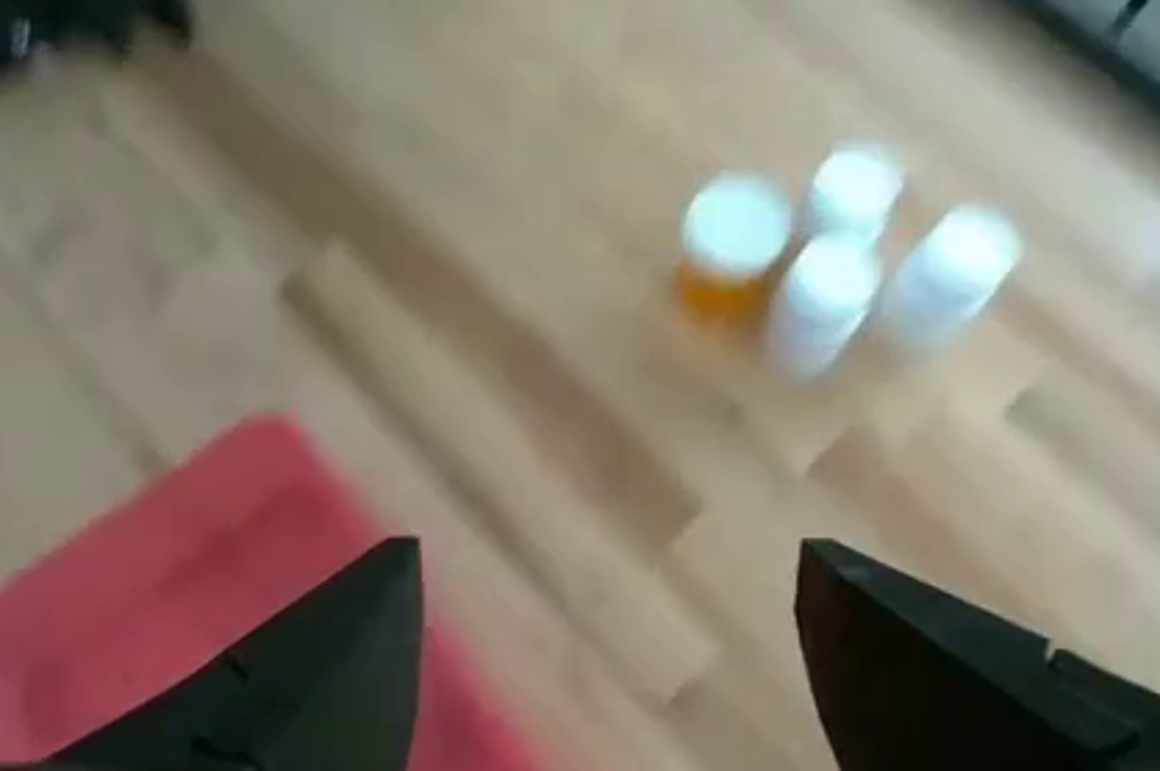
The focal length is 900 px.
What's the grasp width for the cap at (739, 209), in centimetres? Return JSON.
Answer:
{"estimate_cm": 4.7}
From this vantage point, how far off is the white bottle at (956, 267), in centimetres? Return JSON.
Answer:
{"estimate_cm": 37.8}
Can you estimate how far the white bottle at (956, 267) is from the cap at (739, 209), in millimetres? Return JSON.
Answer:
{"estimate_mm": 94}
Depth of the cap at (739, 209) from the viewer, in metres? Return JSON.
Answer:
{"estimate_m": 0.395}
